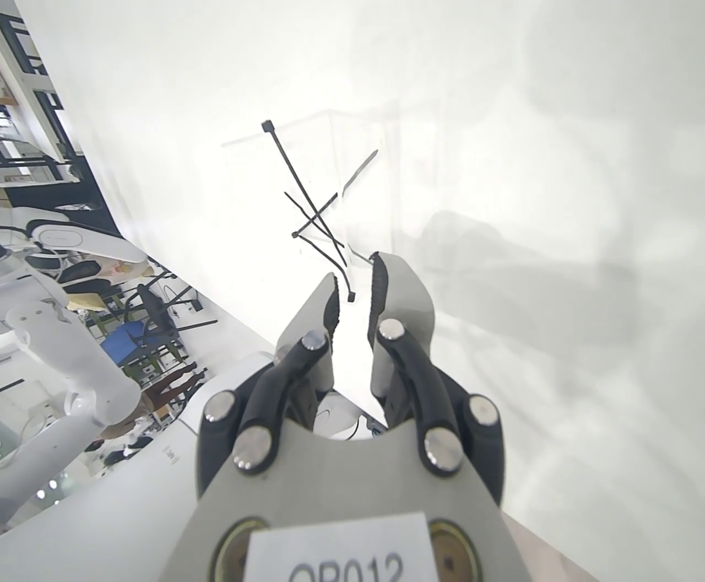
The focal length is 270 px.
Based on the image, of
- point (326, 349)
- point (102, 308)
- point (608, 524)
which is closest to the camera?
point (326, 349)

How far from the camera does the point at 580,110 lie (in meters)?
0.087

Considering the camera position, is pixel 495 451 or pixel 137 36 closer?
pixel 495 451

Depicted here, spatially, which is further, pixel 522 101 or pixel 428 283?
pixel 428 283

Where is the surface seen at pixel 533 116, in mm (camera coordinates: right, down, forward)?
(68, -62, 94)

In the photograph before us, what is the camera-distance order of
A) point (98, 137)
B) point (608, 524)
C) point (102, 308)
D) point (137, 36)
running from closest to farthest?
point (608, 524), point (137, 36), point (98, 137), point (102, 308)

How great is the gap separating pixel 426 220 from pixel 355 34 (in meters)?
0.097

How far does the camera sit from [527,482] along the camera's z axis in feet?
0.521

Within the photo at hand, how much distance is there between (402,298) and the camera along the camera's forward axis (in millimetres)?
100

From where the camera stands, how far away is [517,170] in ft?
0.340

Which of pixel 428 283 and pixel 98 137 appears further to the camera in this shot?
pixel 98 137

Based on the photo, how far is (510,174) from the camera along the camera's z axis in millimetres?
105

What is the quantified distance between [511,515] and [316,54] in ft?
1.067

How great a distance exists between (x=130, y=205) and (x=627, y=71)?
644 millimetres

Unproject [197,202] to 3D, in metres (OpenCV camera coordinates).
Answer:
(-0.191, -0.093, 0.296)

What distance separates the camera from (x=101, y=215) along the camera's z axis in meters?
1.826

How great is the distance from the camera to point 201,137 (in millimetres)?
237

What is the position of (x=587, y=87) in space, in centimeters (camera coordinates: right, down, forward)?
(7.8, -6.5, 8.4)

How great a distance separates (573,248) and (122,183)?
0.627 metres

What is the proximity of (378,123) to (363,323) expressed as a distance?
0.134m

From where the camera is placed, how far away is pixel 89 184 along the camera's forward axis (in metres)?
1.822

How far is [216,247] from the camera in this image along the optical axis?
31.3cm

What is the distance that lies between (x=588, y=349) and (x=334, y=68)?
0.616 feet
